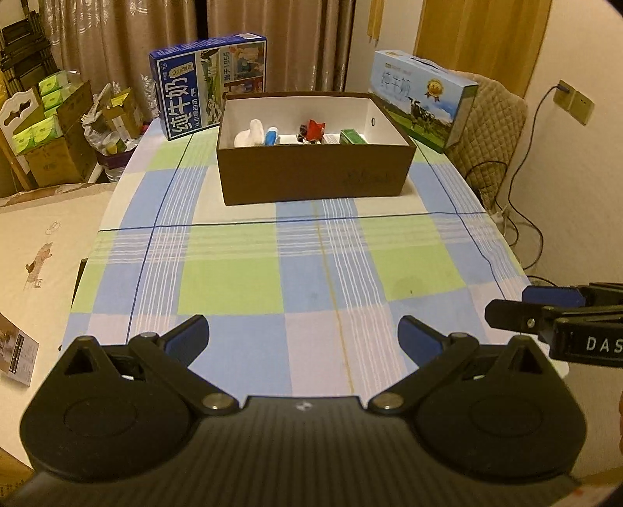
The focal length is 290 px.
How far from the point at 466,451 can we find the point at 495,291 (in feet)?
1.565

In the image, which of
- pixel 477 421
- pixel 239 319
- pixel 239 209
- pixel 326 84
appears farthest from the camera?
pixel 326 84

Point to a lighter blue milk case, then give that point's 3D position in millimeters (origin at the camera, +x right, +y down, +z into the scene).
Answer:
(424,98), at (308, -380, 624)

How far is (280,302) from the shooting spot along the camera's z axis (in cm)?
39.0

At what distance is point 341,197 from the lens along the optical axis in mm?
536

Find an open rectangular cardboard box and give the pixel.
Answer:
(311, 172)

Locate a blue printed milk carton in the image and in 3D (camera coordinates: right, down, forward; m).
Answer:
(206, 86), at (-0.234, -0.385, 0.592)

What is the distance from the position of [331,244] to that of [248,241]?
13.3 centimetres

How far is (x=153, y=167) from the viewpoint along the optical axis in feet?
1.872

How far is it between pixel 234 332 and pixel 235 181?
24.7cm

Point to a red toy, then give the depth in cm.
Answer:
(313, 131), 58.7 cm

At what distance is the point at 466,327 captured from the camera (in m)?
0.371

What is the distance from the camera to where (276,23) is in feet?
4.009

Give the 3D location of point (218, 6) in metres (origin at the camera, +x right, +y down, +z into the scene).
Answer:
(-0.440, -1.242, 1.064)

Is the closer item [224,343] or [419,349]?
[419,349]

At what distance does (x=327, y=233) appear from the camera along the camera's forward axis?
48.1 cm

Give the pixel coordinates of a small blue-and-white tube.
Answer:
(270, 137)

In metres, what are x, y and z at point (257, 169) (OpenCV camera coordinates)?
(-0.075, -0.126, 0.454)

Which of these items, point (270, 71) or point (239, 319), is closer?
point (239, 319)

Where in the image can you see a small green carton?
[350,137]

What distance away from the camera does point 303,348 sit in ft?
1.136

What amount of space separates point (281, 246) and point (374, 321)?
18.4 centimetres

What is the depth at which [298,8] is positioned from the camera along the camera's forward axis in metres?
1.159
